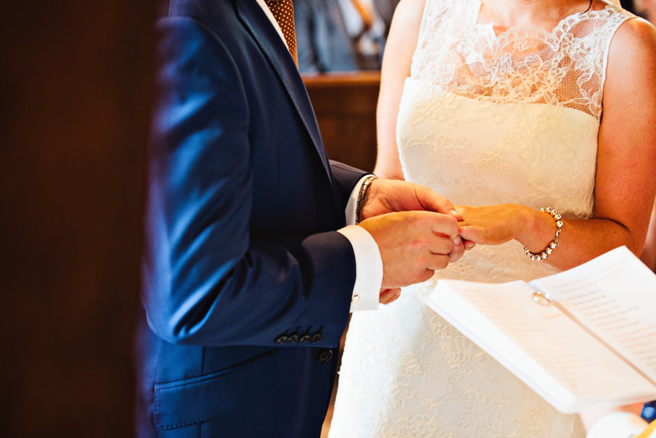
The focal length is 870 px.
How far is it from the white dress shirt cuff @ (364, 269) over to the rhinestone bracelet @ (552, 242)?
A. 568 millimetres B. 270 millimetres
B

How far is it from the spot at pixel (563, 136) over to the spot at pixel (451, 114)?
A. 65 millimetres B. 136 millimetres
B

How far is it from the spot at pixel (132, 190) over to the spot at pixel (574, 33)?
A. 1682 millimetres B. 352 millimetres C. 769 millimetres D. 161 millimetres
C

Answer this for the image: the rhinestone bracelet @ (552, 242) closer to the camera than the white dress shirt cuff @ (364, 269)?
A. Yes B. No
B

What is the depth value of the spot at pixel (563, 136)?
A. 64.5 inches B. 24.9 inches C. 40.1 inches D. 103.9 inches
C

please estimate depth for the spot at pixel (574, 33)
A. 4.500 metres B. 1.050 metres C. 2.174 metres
B

